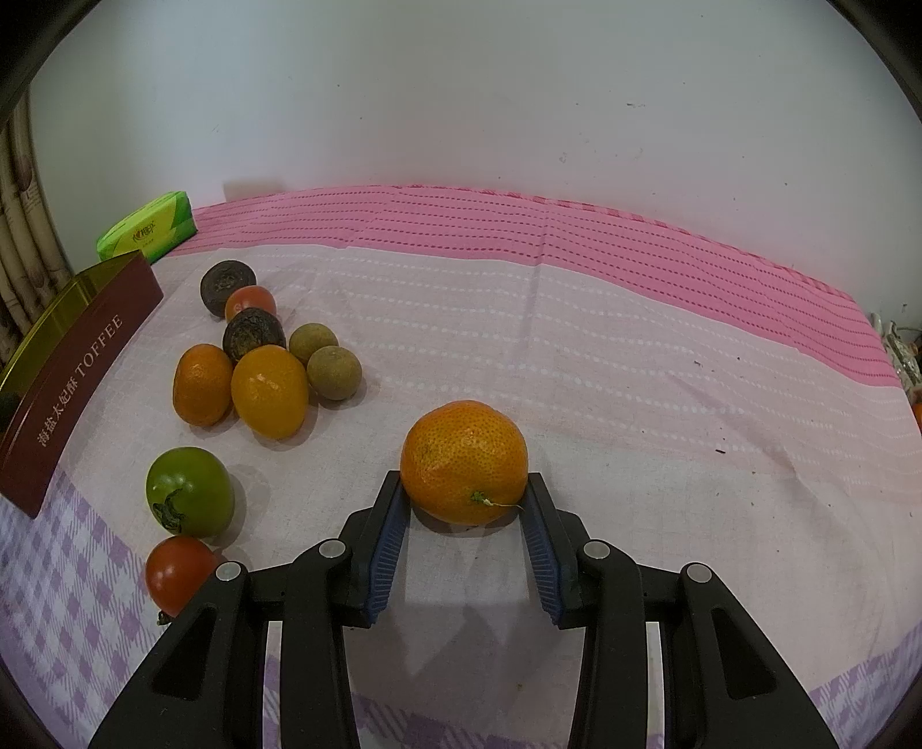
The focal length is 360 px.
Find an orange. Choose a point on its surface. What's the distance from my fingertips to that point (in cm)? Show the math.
Where the fingertips would meet: pixel (465, 488), depth ≈ 12.9 cm
Orange: pixel (465, 453), depth ≈ 9.9 cm
Ahead = object depth − fingertip depth = 9.9 − 12.9 = -3.0 cm
Right of the fingertips ≈ 0.0 cm
Down from the fingertips ≈ -1.9 cm
Straight-line distance = √(ahead² + right² + down²) = √((-3.0)² + 0.0² + (-1.9)²) = 3.6 cm
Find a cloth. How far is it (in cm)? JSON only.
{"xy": [699, 398], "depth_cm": 15.6}
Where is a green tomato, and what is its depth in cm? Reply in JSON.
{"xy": [190, 492], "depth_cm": 9.2}
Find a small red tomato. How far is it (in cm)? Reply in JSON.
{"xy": [245, 297], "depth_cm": 16.8}
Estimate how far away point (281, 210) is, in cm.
32.5
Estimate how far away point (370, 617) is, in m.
0.06
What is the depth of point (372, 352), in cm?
17.6
